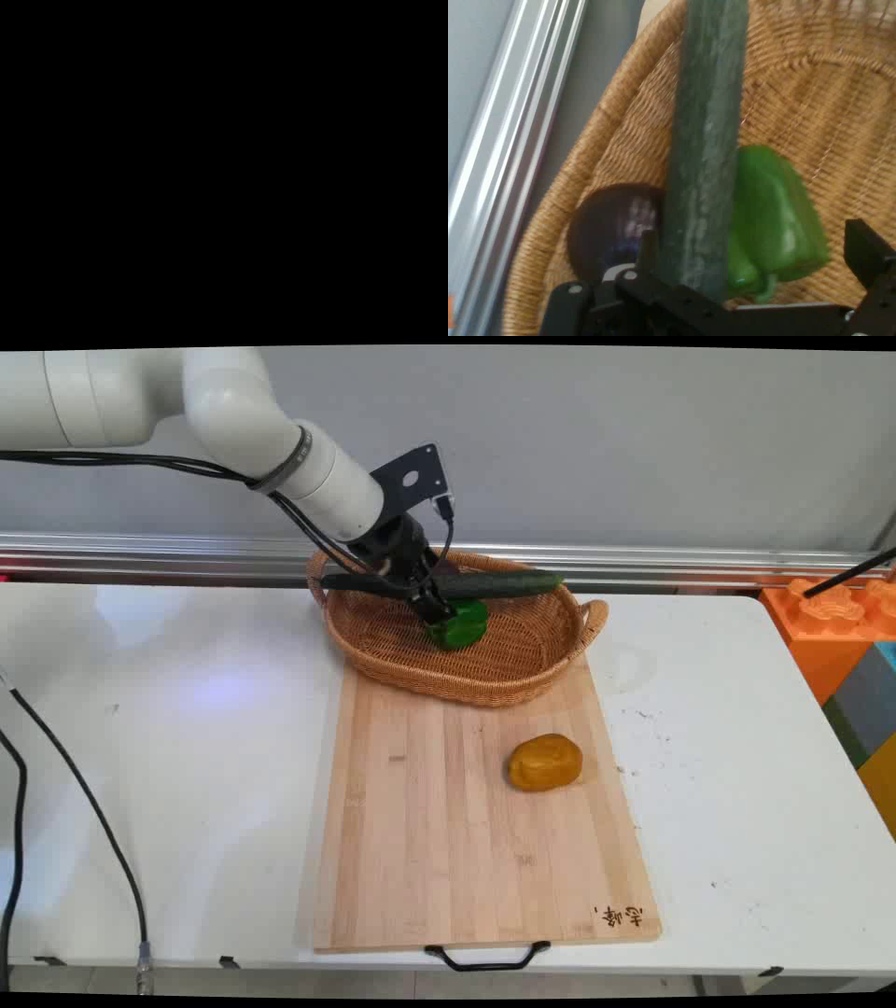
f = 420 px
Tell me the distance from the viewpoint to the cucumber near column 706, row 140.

It's about 0.176 m away.

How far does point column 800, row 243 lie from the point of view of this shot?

Roughly 0.189 m.

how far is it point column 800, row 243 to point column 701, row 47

Straight line: 0.096 m.

